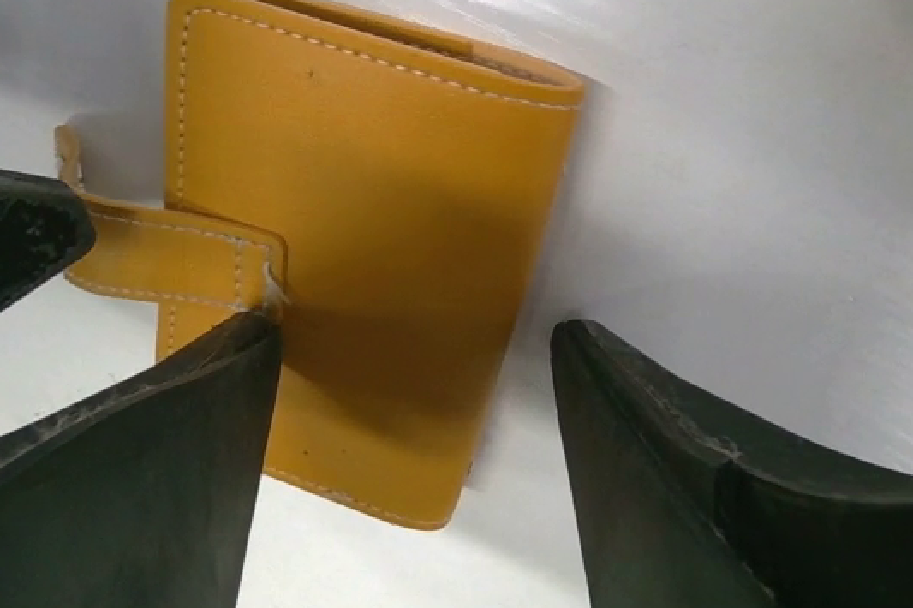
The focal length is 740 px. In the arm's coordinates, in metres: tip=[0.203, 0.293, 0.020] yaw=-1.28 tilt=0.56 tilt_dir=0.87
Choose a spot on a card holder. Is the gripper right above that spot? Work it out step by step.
Card holder: pixel (370, 132)
Going straight down, the gripper lands at: (415, 335)
Offset right in the image ≈ -0.006 m
Offset up in the image ≈ 0.043 m
Image right, in the arm's axes = (cos(yaw), sin(yaw)) = (cos(-1.28), sin(-1.28)) = (0.287, -0.958)
Image up, in the arm's axes = (-sin(yaw), cos(yaw)) = (0.958, 0.287)
Move = offset right × image right + offset up × image up = -0.006 × (0.287, -0.958) + 0.043 × (0.958, 0.287) = (0.039, 0.018) m
New position = tip + move = (0.203, 0.293) + (0.039, 0.018) = (0.242, 0.311) m
Length of the move = √(0.039² + 0.018²) = 0.043 m
Lined up (within 0.02 m)? 0.043 ≥ 0.02, so no
